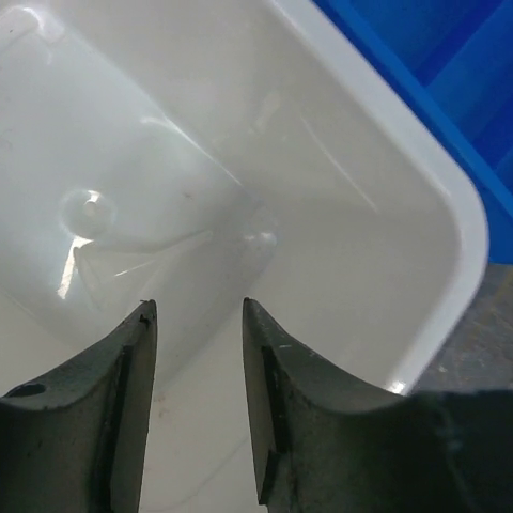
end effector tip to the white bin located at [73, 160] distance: 21.6 cm
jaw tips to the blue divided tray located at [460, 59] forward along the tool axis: 28.7 cm
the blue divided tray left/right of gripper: Right
